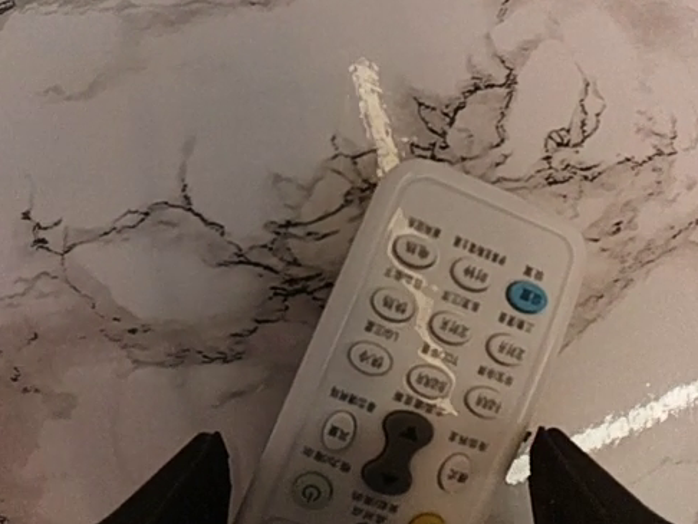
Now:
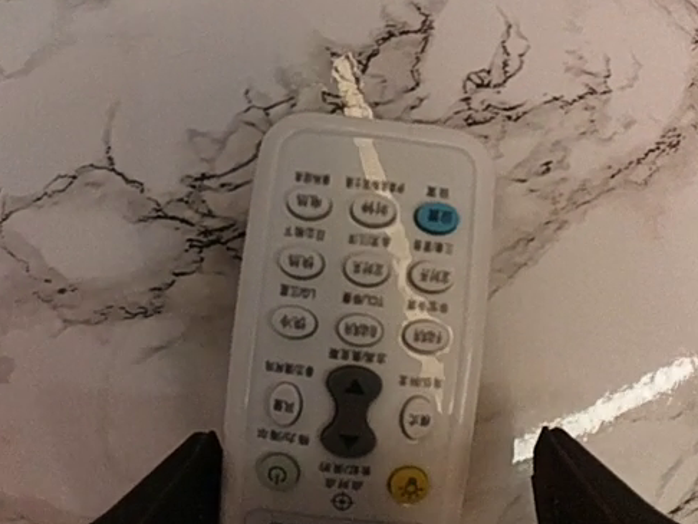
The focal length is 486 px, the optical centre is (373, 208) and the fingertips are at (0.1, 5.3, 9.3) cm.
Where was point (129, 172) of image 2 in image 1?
[208, 214]
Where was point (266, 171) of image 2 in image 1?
[379, 212]
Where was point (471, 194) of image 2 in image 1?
[564, 280]
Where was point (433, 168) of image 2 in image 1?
[533, 248]
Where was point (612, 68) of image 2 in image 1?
[678, 129]
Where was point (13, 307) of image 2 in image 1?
[77, 344]
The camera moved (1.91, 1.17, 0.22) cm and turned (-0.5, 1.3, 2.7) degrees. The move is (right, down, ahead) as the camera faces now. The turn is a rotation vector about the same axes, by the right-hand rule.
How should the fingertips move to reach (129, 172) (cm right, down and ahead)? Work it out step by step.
Same point in image 1: (208, 214)
Lens distortion: too large to triangulate
Estimated depth ≈ 11.6 cm
Right of the camera ≈ -6.4 cm
Down from the camera ≈ -0.9 cm
Offset = (right, down, depth) − fingertips = (-6.4, -0.9, 11.6) − (0.1, 5.3, 9.3) = (-6.5, -6.2, 2.3) cm
Would closing now pinch that exact spot? no
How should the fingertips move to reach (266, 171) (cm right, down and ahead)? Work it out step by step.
Same point in image 1: (379, 212)
Lens distortion: small
With the camera's turn undone = (379, 212) rotated by (0.5, -1.3, -2.7) degrees = (368, 208)
Disparity in x = 368 − 266 = 102 px
Pixels from centre = 368 − 373 = -5 px
Depth = (focal length × move right − pixels from centre × move ahead) ÷ disparity = (486 × 1.91 − (-5) × 0.22) ÷ 102 = (928.26 − (-1.1)) ÷ 102 = 929.36 ÷ 102 = 9.1 cm
Right of the camera = (x − centre x) × depth ÷ focal length = (266 − 373) × 9.1 ÷ 486 = -2.0 cm
Down from the camera = (y − centre y) × depth ÷ focal length = (171 − 208) × 9.1 ÷ 486 = -0.7 cm
Offset = (right, down, depth) − fingertips = (-2.0, -0.7, 9.1) − (0.1, 5.3, 9.3) = (-2.1, -6.0, -0.2) cm
Would closing now pinch that exact spot? no
